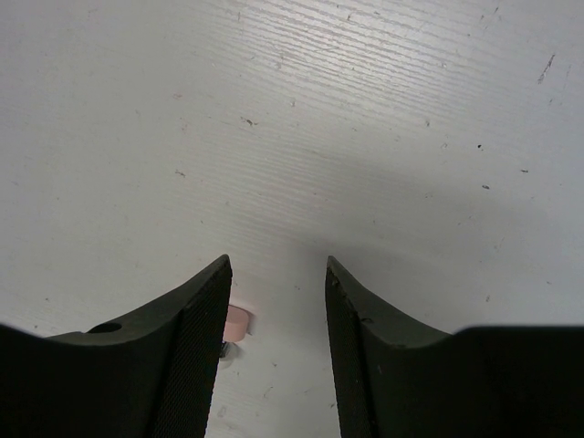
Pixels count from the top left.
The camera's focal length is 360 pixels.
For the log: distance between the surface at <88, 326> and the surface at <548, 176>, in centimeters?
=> 36.1 centimeters.
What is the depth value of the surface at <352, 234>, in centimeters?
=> 23.7 centimeters.
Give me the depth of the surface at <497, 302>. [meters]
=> 0.230 meters.
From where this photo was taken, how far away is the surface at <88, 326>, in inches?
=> 12.1 inches.
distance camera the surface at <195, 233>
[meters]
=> 0.260 meters.
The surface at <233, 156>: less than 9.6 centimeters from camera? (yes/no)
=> No.
